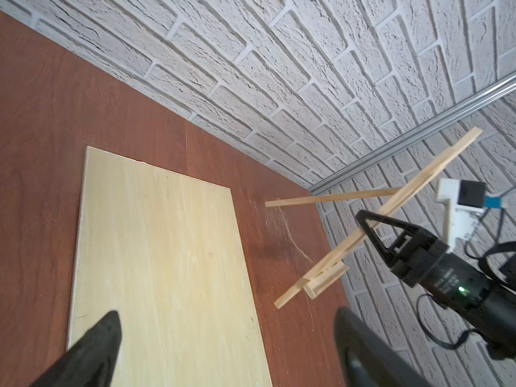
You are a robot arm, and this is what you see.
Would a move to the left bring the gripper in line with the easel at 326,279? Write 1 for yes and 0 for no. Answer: 0
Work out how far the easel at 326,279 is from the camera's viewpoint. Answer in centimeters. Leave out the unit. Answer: 43.2
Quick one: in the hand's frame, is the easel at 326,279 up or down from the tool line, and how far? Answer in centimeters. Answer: down by 25.7
